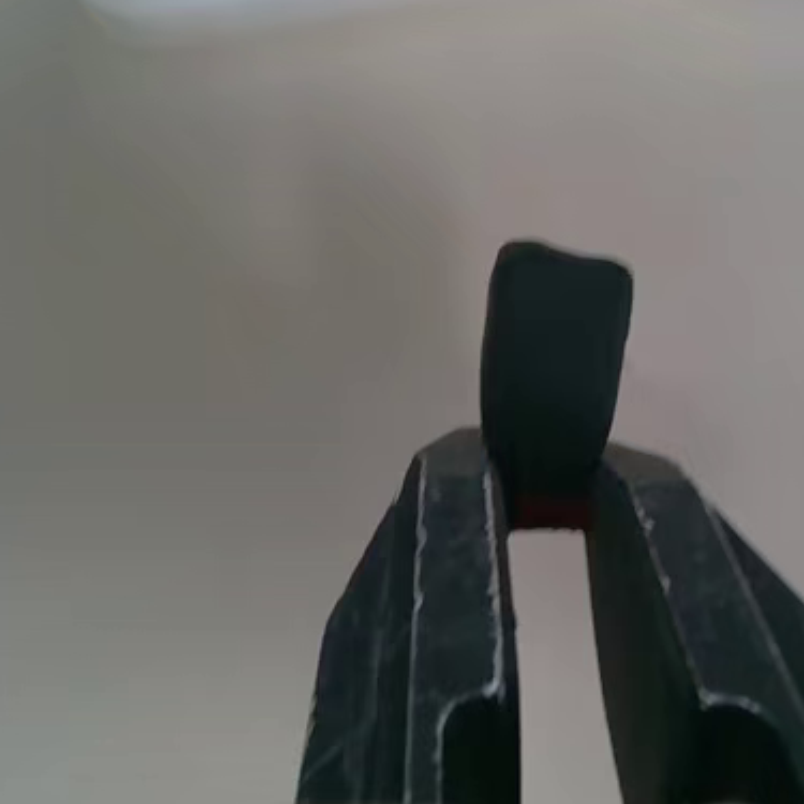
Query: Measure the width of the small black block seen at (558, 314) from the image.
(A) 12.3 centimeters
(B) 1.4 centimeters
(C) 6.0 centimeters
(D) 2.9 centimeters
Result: (B)
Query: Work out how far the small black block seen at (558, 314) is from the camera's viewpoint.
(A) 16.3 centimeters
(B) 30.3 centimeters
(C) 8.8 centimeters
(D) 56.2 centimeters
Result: (C)
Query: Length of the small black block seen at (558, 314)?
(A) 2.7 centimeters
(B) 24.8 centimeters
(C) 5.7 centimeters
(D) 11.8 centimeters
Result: (A)
